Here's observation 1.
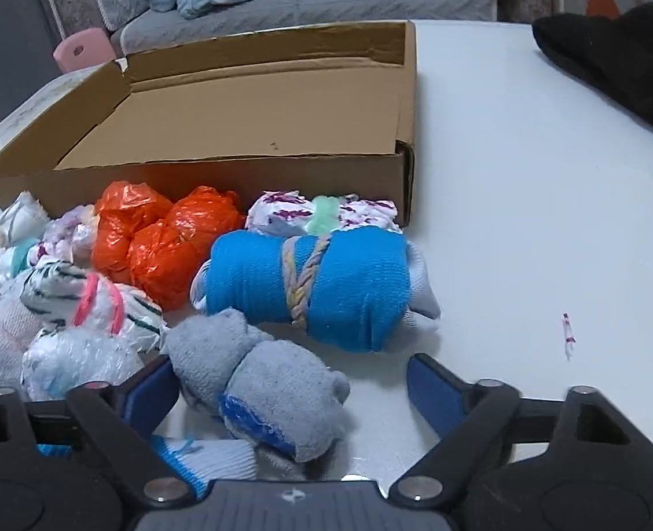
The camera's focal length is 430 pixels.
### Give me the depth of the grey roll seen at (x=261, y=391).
Approx. 11.4 cm

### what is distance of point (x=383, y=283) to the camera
Approx. 14.0 cm

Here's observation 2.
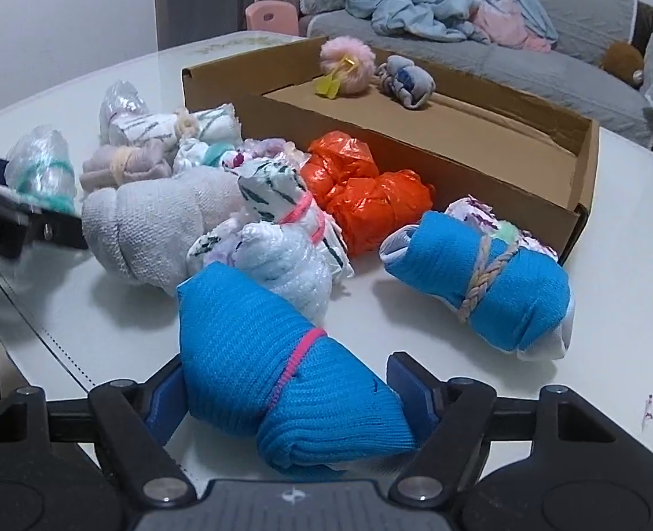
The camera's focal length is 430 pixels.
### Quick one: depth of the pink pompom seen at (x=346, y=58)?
Approx. 40.2 cm

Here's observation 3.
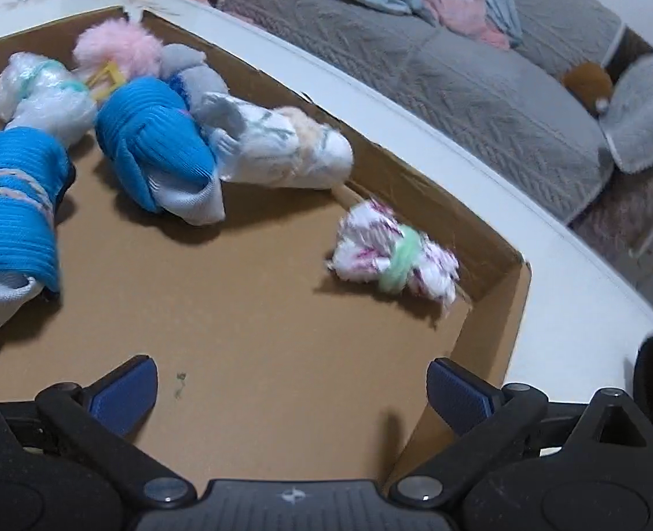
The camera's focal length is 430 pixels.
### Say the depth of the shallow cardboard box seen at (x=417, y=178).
Approx. 22.1 cm

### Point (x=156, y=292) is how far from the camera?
Approx. 17.0 cm

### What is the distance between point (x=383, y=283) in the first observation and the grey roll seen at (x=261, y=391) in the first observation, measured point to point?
Approx. 5.3 cm

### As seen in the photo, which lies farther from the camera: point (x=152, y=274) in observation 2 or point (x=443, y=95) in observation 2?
Point (x=443, y=95) in observation 2

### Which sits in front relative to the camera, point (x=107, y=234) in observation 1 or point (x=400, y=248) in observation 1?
Point (x=400, y=248) in observation 1

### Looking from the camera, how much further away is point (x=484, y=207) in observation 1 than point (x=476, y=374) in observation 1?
Approx. 6.7 cm

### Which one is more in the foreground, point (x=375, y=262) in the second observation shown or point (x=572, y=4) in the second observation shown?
Point (x=375, y=262) in the second observation shown

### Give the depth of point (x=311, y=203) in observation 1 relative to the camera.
Approx. 19.1 cm

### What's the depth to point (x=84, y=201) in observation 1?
Approx. 23.7 cm

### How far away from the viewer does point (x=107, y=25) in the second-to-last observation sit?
Approx. 119.7 cm

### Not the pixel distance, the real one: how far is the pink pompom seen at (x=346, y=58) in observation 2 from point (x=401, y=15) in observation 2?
Approx. 97.3 cm

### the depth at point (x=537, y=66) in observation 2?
Approx. 109.3 cm

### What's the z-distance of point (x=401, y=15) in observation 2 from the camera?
Approx. 116.2 cm

